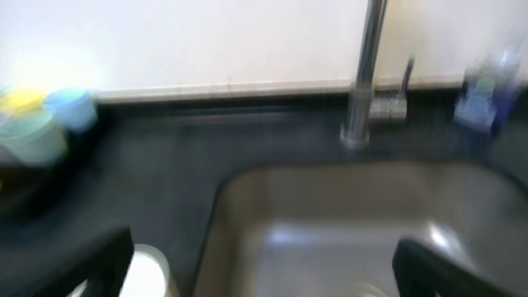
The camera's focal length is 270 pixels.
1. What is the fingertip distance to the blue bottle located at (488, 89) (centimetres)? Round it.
41 centimetres
